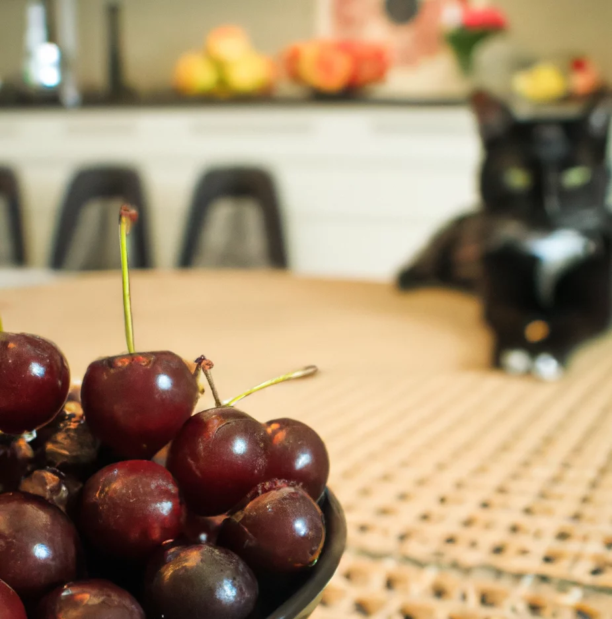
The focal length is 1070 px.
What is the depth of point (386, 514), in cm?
27.3
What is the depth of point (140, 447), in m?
0.234
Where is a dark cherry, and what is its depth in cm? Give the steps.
Location: (139, 401)
Opposite edges: (86, 417), (195, 383)
Size in the image = √((195 − 86)² + (417 − 383)²) = 114 px
Actual size ≈ 2.5 cm
Distance = focal length × actual size / size in the image = 1070 × 2.5 / 114 = 23.5 cm
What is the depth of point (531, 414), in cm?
31.2
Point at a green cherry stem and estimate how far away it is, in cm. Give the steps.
Location: (123, 245)
Opposite edges: (124, 204), (131, 354)
Size in the image = √((131 − 124)² + (354 − 204)²) = 150 px
Actual size ≈ 3.3 cm
Distance = focal length × actual size / size in the image = 1070 × 3.3 / 150 = 23.5 cm
